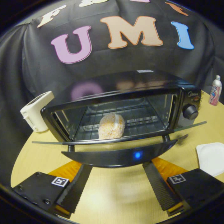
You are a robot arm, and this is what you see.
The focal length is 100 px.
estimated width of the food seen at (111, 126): 0.055 meters.
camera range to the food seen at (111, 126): 0.204 meters.
